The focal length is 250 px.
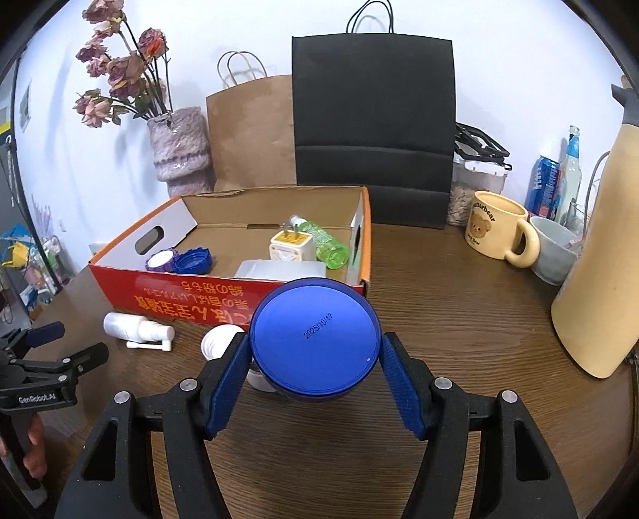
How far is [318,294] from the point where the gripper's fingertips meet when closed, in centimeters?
2.4

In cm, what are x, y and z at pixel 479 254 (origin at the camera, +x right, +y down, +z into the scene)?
(24.2, -2.4, 30.6)

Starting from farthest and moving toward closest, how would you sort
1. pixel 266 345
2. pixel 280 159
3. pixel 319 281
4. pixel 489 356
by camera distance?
pixel 280 159
pixel 489 356
pixel 319 281
pixel 266 345

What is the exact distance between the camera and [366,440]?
0.132 meters

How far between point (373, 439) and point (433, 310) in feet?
0.472

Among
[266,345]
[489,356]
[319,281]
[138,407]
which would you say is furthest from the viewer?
[489,356]

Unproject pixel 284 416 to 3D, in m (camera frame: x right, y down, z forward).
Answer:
(-0.023, 0.103, 0.150)

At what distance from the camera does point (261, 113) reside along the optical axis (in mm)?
373

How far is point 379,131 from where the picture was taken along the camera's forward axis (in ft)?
1.037

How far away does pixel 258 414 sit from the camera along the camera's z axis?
0.152 m

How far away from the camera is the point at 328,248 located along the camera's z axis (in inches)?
10.84

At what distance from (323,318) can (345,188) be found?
0.261 metres

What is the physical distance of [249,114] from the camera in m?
0.379

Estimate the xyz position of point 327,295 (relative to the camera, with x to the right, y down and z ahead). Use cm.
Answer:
(0.6, 1.3, 12.9)

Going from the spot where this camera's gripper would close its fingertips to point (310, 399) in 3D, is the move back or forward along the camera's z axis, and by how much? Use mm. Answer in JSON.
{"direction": "back", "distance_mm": 27}

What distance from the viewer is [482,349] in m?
0.179

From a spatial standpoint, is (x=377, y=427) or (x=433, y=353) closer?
(x=377, y=427)

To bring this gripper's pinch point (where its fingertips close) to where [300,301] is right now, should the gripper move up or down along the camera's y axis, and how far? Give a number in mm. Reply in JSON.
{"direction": "up", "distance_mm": 21}

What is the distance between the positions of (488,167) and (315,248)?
1.012ft

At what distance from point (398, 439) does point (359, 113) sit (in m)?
0.390

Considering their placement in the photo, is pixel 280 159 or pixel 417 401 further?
pixel 280 159

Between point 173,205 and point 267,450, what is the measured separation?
1.299 ft

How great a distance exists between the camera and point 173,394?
63mm

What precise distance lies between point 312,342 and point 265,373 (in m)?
0.026

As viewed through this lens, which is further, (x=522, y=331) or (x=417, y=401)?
(x=522, y=331)

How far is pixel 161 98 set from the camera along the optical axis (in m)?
0.314

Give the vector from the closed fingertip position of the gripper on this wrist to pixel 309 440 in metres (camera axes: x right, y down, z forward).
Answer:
(-0.006, 0.076, 0.006)
